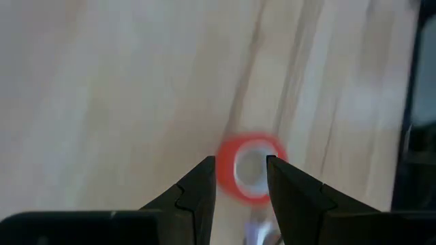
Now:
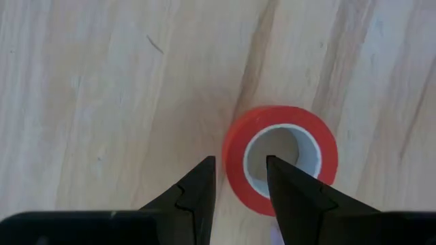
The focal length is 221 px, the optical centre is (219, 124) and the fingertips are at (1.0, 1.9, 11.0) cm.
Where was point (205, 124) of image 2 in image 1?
[203, 145]
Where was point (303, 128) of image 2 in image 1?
[268, 147]
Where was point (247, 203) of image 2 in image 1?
[235, 200]
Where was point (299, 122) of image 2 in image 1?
[266, 143]
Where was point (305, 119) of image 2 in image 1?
[269, 141]
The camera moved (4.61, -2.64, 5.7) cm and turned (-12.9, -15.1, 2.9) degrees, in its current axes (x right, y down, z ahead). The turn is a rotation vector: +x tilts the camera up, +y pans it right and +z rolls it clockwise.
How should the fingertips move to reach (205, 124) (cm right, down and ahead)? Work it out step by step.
Match in image 1: (203, 145)
Lens distortion: small
Without the rotation = (203, 145) rotated by (12.9, 15.1, -2.9) degrees = (262, 94)
Shift in x = 262 - 205 = 57 px
Pixels from centre = 262 - 219 = 43 px
Depth = (focal length × move right - pixels from centre × move ahead) / shift = (221 × 4.61 - 43 × 5.7) / 57 = (1018.81 - 245.1) / 57 = 773.71 / 57 = 13.6 cm
Right of the camera = (x - centre x) × depth / focal length = (205 - 219) × 13.6 / 221 = -0.9 cm
Down from the camera = (y - centre y) × depth / focal length = (124 - 124) × 13.6 / 221 = 0.0 cm
Offset = (right, down, depth) - fingertips = (-0.9, 0.0, 13.6) - (1.0, 1.9, 11.0) = (-1.9, -1.9, 2.6) cm
Between the fingers? no
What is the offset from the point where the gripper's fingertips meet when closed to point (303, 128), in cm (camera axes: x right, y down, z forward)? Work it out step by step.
Match in image 1: (268, 147)
Lens distortion: small
Without the rotation = (268, 147) rotated by (12.9, 15.1, -2.9) degrees = (335, 92)
Shift in y = 92 - 128 = -36 px
Pixels from centre = 92 - 124 = -32 px
Depth = (focal length × move down - pixels from centre × move ahead) / shift = (221 × (-2.64) - (-32) × 5.7) / (-36) = (-583.44 - (-182.4)) / (-36) = -401.04 / (-36) = 11.1 cm
Right of the camera = (x - centre x) × depth / focal length = (303 - 219) × 11.1 / 221 = 4.2 cm
Down from the camera = (y - centre y) × depth / focal length = (128 - 124) × 11.1 / 221 = 0.2 cm
Offset = (right, down, depth) - fingertips = (4.2, 0.2, 11.1) - (1.0, 1.9, 11.0) = (3.2, -1.7, 0.1) cm
Between the fingers? maybe
